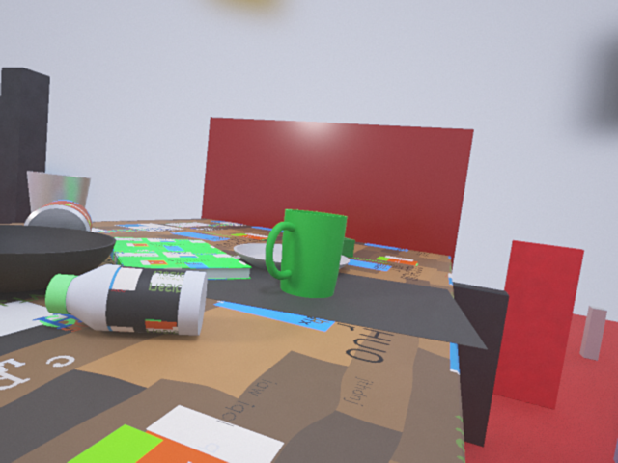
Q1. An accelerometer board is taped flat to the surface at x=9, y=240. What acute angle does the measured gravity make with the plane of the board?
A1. 34°

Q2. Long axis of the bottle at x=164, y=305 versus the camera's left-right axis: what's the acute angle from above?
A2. 9°

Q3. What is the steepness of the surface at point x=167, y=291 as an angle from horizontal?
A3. 57°

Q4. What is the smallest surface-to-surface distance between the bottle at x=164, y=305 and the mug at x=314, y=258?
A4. 10.8 cm

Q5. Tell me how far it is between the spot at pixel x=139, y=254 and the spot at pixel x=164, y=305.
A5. 27.3 cm

